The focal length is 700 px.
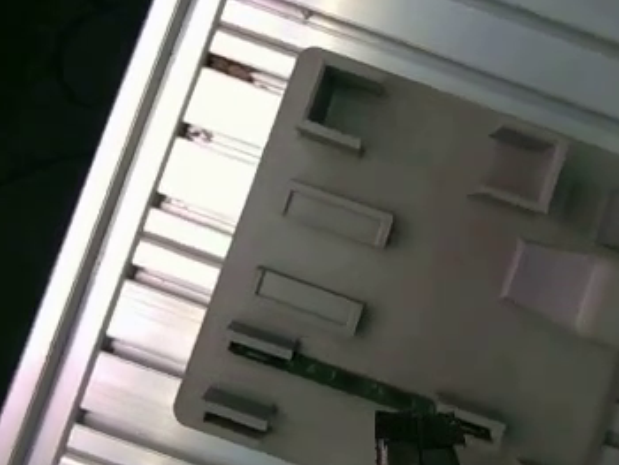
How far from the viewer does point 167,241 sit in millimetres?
381

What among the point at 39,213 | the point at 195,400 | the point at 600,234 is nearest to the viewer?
the point at 600,234

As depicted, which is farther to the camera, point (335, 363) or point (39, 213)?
point (39, 213)

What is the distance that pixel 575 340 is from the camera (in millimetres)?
361

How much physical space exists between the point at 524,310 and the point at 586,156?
8.7 centimetres

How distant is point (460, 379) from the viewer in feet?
1.194

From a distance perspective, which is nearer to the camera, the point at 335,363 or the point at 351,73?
the point at 351,73

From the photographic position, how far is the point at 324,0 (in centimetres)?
36.8

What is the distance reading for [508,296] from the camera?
35.5 centimetres

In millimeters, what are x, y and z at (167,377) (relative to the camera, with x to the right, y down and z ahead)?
(-74, 75, 382)

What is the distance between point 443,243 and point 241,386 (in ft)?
0.416

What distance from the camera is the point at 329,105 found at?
1.190 feet

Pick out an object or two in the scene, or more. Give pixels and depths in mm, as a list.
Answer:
- grey holder tray (428, 237): 361 mm

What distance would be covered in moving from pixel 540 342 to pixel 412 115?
13.6cm

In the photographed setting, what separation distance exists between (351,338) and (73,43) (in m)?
1.013

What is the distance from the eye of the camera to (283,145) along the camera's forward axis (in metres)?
0.364

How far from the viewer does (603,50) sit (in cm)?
36.1

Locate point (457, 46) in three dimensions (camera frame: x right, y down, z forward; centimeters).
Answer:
(7.9, -10.0, 36.4)
